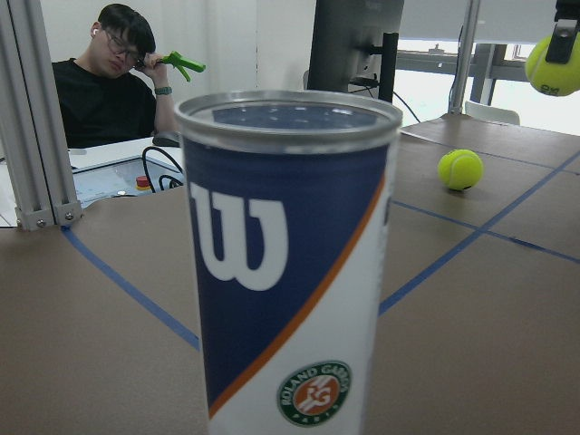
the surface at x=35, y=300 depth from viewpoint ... 38.8 cm
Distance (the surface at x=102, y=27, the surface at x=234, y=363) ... 142.7 cm
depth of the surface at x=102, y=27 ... 129.4 cm
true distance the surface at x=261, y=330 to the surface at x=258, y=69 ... 232.1 cm
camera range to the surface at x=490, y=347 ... 35.2 cm
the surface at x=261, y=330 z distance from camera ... 13.8 cm
